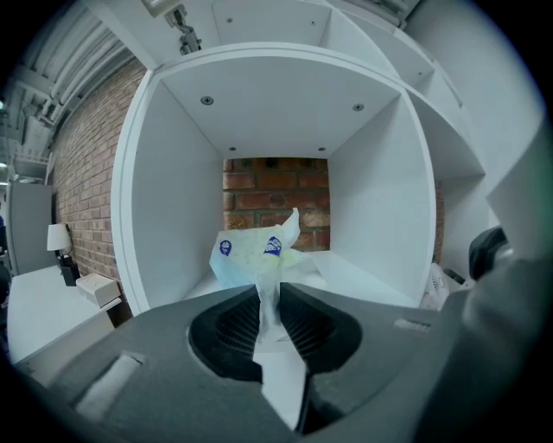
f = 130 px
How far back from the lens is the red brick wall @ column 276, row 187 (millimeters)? 373 mm
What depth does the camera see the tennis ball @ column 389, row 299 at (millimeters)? not found
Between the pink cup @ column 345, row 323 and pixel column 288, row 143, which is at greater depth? pink cup not visible
